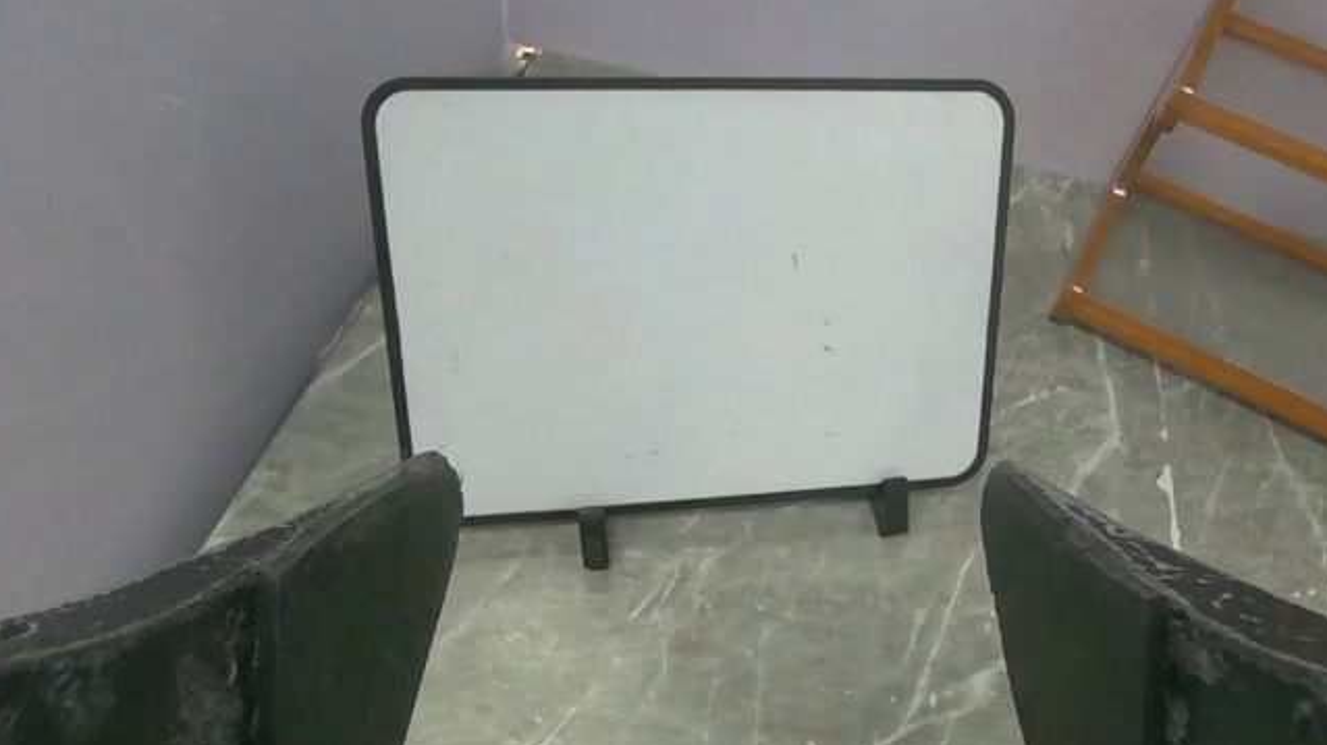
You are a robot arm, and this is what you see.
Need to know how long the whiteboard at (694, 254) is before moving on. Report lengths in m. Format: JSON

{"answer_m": 0.296}

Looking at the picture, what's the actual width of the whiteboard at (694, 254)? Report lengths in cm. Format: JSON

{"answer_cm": 20.6}

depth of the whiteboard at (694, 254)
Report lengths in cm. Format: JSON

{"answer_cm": 42.3}

